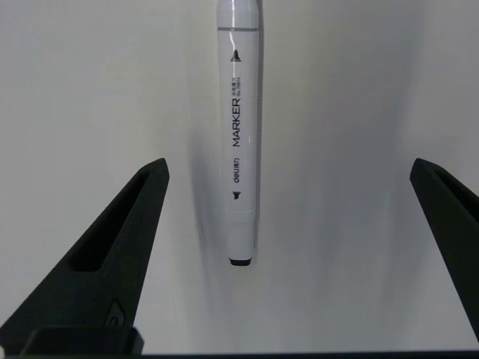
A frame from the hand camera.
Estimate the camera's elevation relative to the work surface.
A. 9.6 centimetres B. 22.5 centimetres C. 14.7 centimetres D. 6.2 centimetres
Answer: C
